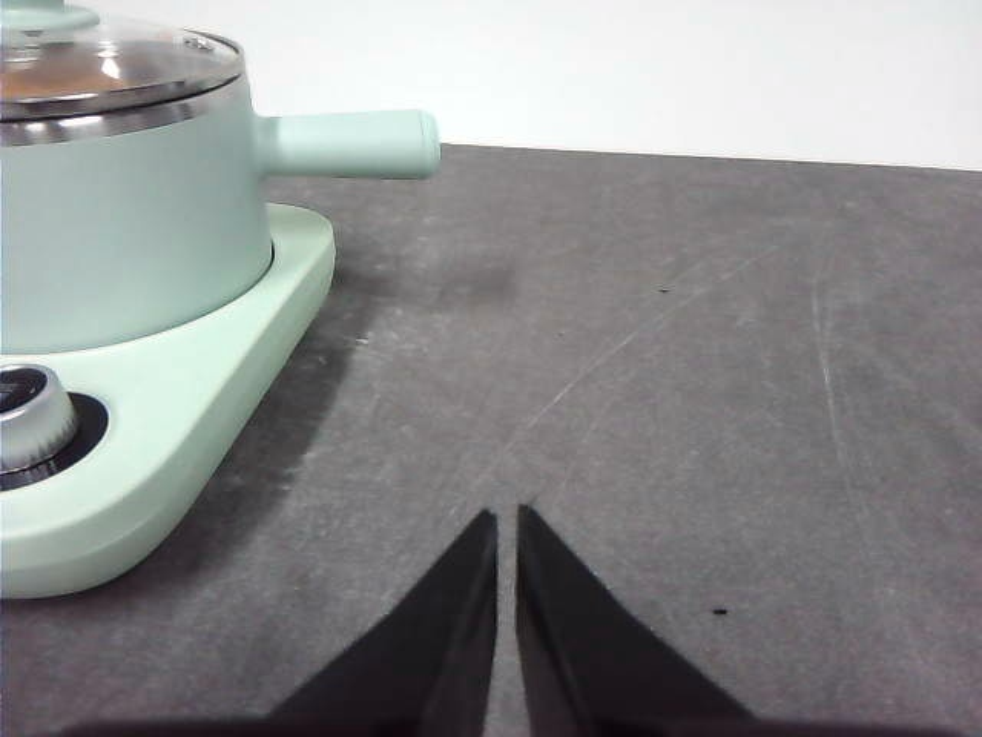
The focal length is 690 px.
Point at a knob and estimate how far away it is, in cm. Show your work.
Position in the image: (39, 421)
Edge pixels: (39, 366), (39, 462)
Size in pixels = 462 - 366 = 96 px
True size: about 3.2 cm
Distance = focal length * true size / size in pixels = 690 * 3.2 / 96 = 23.0 cm
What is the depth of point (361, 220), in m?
0.529
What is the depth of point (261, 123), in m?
0.307
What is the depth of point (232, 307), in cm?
30.2
